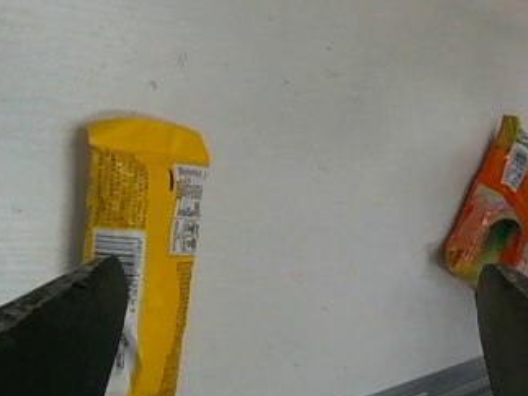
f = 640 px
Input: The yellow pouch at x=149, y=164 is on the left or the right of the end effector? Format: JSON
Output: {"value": "left"}
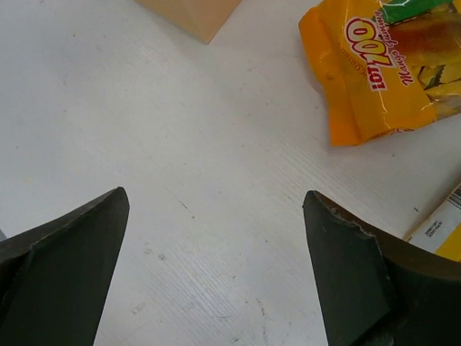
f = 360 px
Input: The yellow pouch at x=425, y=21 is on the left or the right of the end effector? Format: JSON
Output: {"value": "right"}
